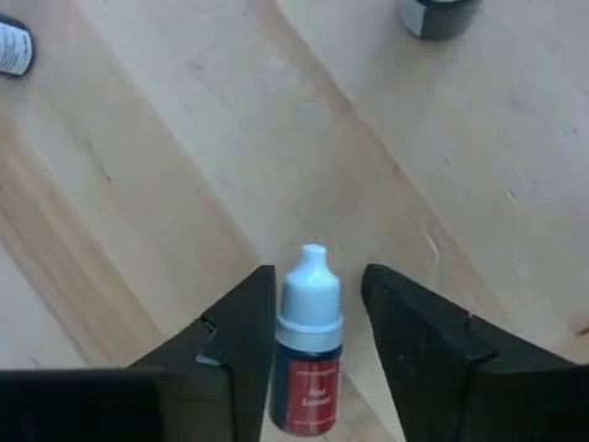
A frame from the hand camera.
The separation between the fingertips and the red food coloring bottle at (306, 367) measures 0.026 m.
